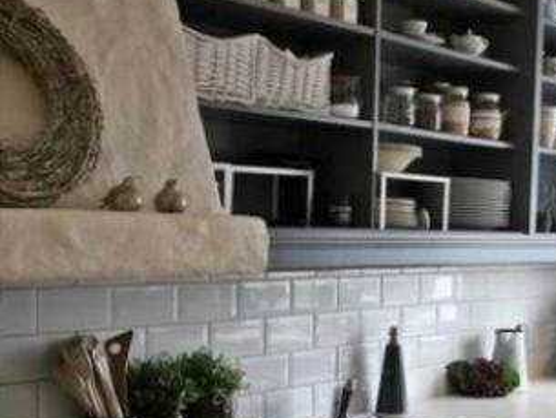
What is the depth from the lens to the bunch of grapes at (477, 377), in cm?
364.1
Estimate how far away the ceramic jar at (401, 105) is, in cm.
300.4
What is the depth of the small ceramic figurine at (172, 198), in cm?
213.5
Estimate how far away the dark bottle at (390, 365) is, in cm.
323.4
